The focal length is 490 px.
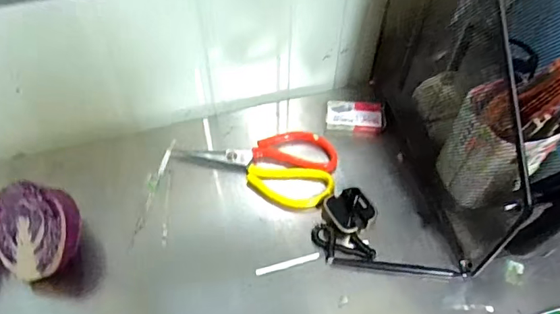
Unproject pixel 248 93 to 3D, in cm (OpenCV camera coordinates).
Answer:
(-4.0, -8.0, 61.6)

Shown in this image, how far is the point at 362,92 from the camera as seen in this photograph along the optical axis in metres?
0.65

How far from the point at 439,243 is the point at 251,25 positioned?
1.024ft

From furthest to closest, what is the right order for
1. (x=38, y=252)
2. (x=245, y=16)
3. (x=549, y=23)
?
1. (x=245, y=16)
2. (x=38, y=252)
3. (x=549, y=23)

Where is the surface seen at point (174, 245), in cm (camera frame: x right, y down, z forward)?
(-11.2, 9.4, 51.7)

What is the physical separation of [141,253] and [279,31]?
28.7 cm

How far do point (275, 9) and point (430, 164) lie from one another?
0.24 metres

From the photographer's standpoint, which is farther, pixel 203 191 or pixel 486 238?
pixel 203 191

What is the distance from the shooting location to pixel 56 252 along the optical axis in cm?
45.9

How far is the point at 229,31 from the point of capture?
536mm

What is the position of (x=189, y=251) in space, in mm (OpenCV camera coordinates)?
(-94, 99, 512)

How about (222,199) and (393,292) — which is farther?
(222,199)

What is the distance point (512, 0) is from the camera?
0.43 m

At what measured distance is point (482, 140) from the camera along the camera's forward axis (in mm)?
433

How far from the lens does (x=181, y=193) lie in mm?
554

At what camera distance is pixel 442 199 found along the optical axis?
52.0 cm

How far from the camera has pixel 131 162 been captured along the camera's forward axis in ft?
1.89

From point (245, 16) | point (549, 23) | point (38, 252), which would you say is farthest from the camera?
point (245, 16)

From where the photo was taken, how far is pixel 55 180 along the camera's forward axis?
1.803 feet

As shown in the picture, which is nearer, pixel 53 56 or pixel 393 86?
pixel 53 56

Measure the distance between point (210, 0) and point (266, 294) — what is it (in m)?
0.30

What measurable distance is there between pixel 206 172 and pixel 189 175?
20 millimetres
